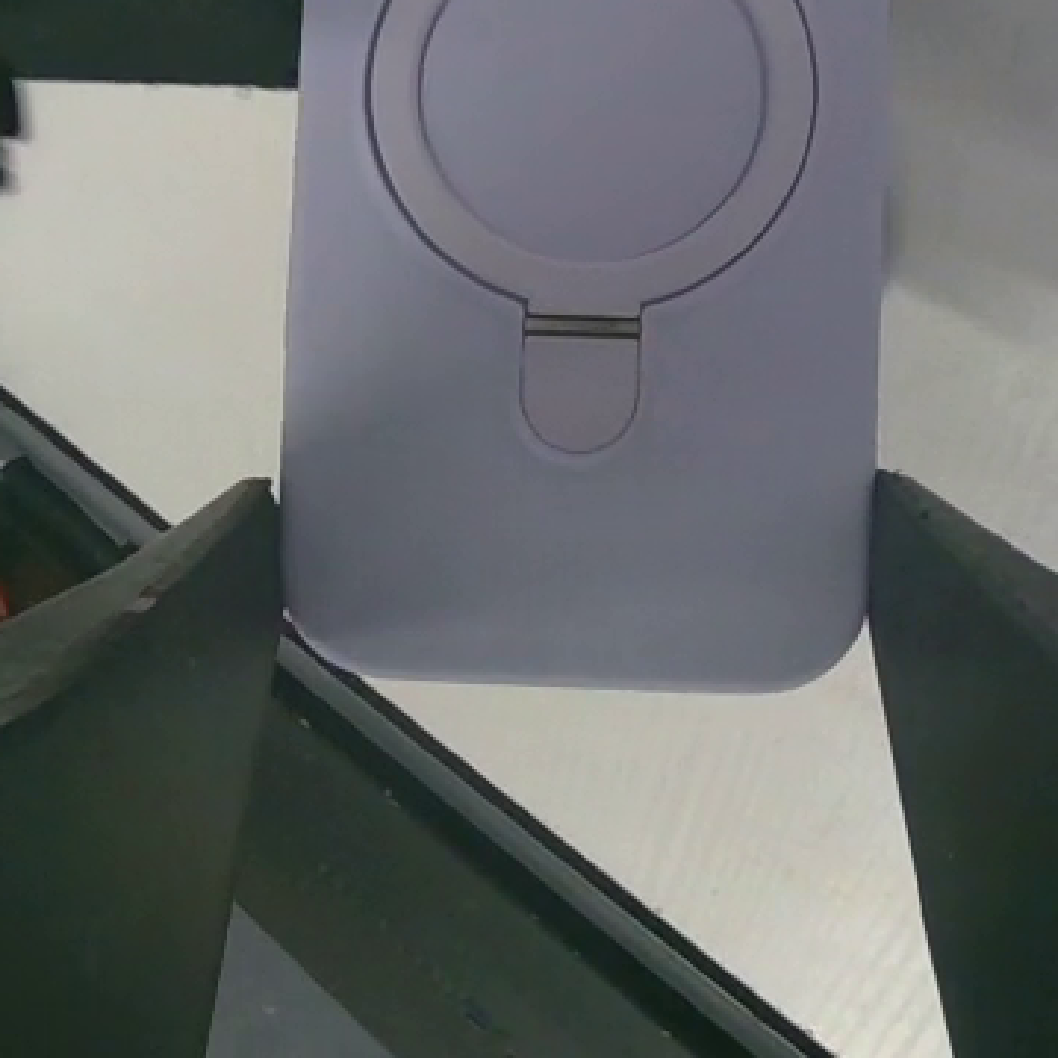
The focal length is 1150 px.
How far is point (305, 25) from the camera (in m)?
0.144
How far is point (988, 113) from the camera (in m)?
0.173
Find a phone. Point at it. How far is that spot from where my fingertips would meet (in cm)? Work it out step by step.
Where the fingertips would meet: at (579, 502), depth ≈ 14.9 cm
Phone: at (596, 69), depth ≈ 14.3 cm
Ahead = object depth - fingertip depth = 14.3 - 14.9 = -0.6 cm
Right of the fingertips ≈ 0.2 cm
Down from the fingertips ≈ -5.5 cm
Straight-line distance = √(ahead² + right² + down²) = √((-0.6)² + 0.2² + (-5.5)²) = 5.5 cm
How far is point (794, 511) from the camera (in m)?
0.140
